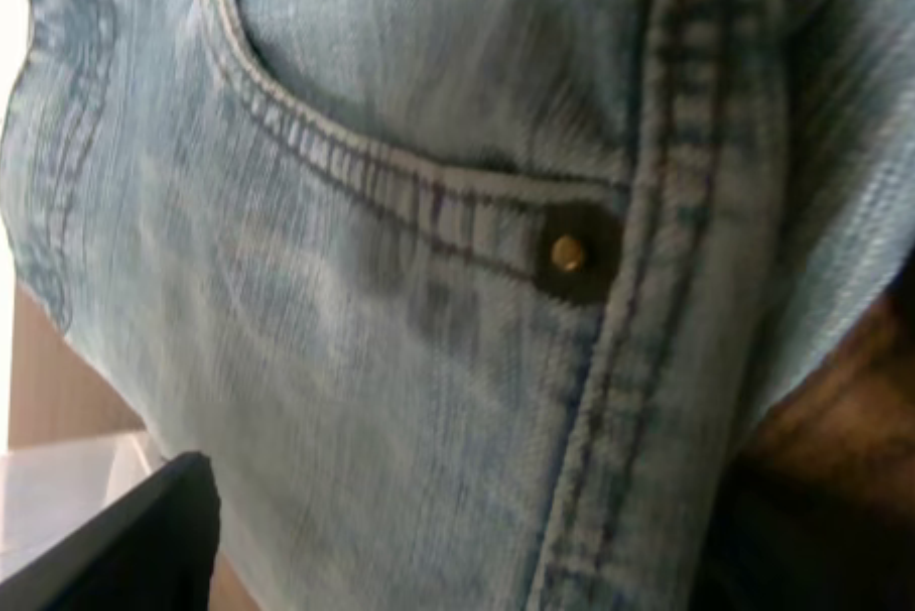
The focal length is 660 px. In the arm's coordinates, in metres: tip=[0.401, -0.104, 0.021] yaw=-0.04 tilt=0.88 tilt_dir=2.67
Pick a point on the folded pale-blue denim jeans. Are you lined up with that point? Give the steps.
Folded pale-blue denim jeans: pixel (381, 291)
Spot straight below the gripper: (412, 486)
Offset right in the picture ≈ -0.009 m
Offset up in the picture ≈ 0.027 m
Picture right, in the arm's axes = (cos(yaw), sin(yaw)) = (cos(-0.04), sin(-0.04)) = (0.999, -0.040)
Picture up, in the arm's axes = (-sin(yaw), cos(yaw)) = (0.040, 0.999)
Move = offset right · picture right + offset up · picture up = -0.009 · (0.999, -0.040) + 0.027 · (0.040, 0.999) = (-0.008, 0.027) m
Target = tip + move = (0.401, -0.104) + (-0.008, 0.027) = (0.393, -0.077) m
Length of the move = √((-0.008)² + 0.027²) = 0.028 m
Lined up (within 0.02 m)? 0.028 ≥ 0.02, so no
